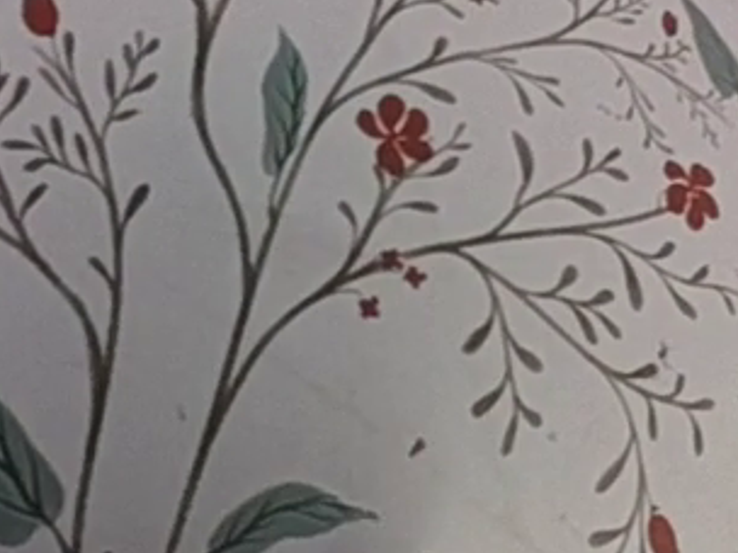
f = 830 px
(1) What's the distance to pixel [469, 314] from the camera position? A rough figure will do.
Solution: 15 cm
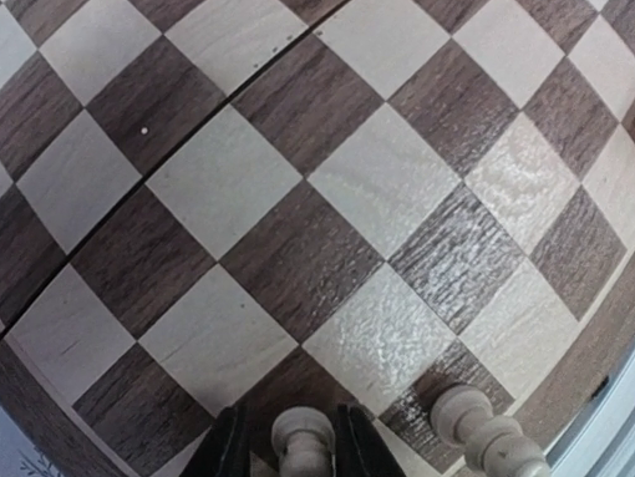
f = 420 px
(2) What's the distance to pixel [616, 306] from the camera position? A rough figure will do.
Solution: 11 cm
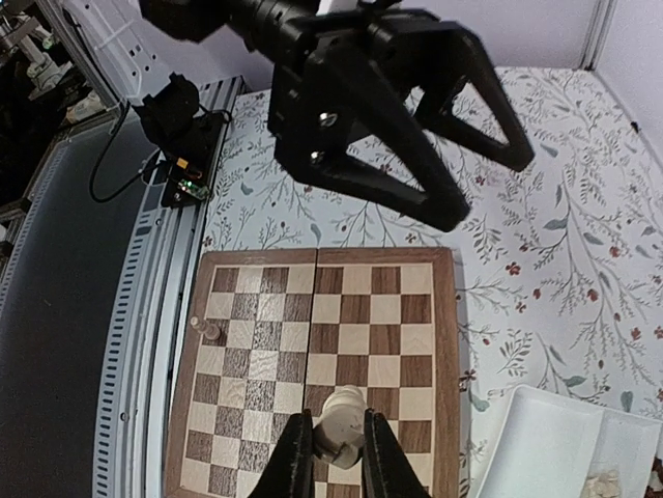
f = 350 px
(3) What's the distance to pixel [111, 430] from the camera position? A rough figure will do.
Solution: 33 cm
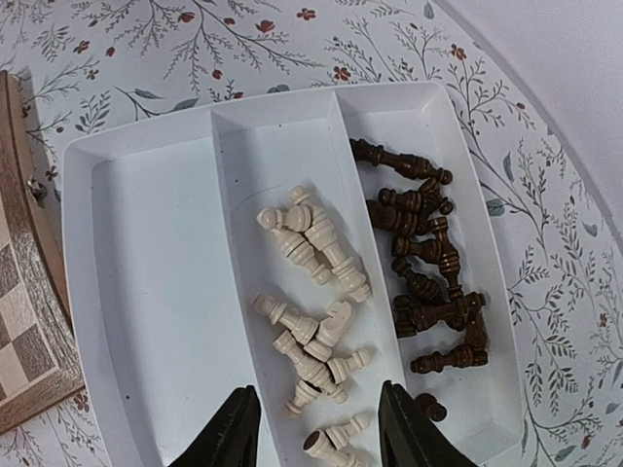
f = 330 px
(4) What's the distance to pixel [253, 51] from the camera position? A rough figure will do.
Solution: 24 cm
